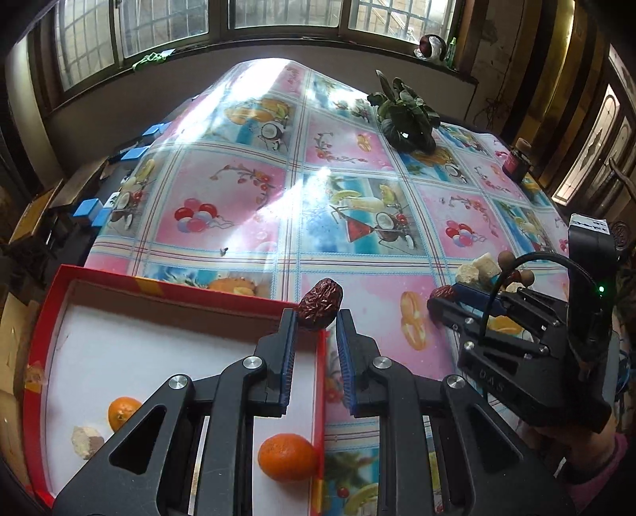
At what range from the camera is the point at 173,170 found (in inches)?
9.17

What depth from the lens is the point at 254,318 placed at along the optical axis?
0.177 metres

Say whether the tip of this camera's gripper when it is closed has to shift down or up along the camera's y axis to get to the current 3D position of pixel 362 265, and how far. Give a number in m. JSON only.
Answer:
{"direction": "up", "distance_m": 0.029}

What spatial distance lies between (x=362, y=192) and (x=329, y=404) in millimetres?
227

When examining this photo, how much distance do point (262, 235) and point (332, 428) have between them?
180mm

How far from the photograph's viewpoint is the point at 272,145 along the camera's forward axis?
0.291 meters

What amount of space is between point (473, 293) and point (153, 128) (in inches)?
20.66

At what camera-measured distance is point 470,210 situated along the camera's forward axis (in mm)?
286

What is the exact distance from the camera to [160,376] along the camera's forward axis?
0.138 metres

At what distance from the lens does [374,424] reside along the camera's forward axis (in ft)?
0.465

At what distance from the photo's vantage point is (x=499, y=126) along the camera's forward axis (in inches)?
40.38

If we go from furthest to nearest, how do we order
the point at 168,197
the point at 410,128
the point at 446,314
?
the point at 410,128 → the point at 168,197 → the point at 446,314

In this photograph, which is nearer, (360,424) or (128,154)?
(360,424)

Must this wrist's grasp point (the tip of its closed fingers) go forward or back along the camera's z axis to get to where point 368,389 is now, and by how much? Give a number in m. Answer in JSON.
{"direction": "back", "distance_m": 0.060}

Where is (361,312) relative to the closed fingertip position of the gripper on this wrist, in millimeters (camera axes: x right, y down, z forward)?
(38, 8, 63)

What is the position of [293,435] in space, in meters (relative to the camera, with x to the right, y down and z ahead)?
(-0.013, 0.103, 0.116)

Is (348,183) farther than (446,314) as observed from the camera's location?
Yes

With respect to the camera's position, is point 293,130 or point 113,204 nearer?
point 113,204

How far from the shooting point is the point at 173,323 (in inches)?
6.43

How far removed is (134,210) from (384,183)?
29.9cm

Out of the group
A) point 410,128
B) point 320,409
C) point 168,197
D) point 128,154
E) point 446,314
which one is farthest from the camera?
point 410,128

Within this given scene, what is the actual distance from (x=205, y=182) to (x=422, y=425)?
275mm

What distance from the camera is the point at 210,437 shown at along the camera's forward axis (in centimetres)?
4.6

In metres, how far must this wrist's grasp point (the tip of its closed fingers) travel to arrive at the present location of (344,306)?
0.070

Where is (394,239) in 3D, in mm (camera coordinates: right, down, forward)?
(82, -21, 241)

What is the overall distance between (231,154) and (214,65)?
3.392ft

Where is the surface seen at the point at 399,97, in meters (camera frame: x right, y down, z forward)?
(0.147, -0.283, 0.339)
